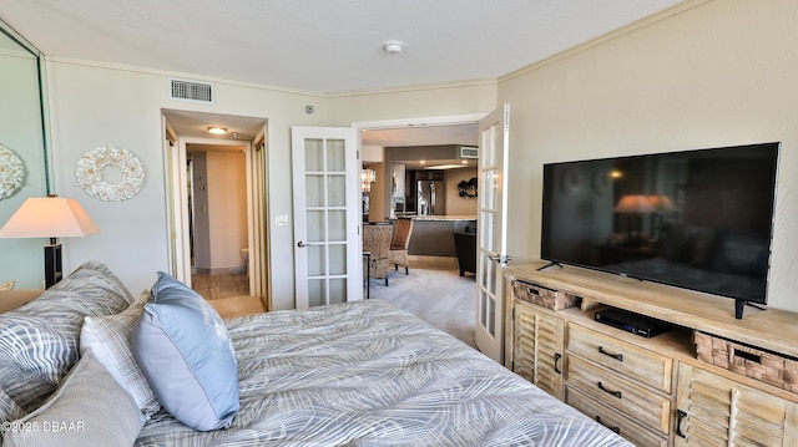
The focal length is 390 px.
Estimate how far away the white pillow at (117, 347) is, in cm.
108.2
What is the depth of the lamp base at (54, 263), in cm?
228.7
